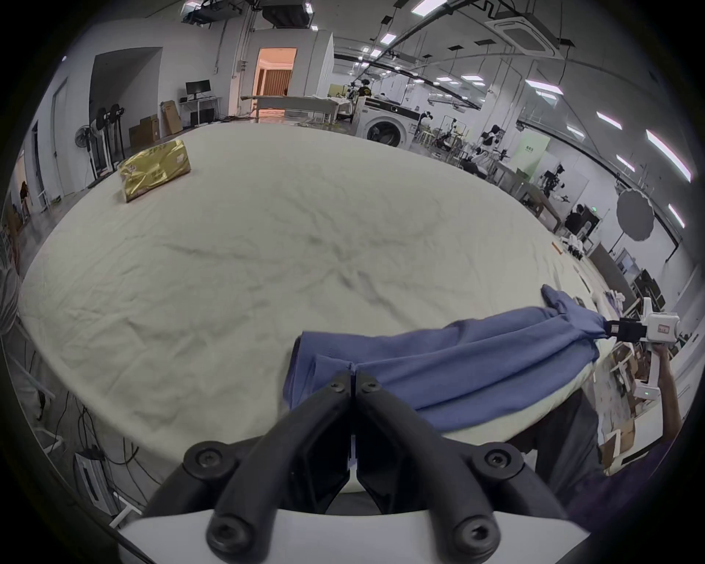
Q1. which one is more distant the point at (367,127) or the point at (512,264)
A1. point at (367,127)

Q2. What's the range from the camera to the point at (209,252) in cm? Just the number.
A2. 20.2

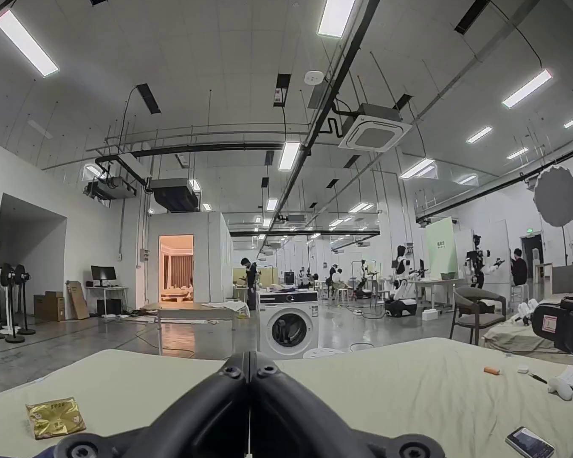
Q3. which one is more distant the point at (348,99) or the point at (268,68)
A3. point at (348,99)

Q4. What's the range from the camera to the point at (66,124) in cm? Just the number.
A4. 451.8

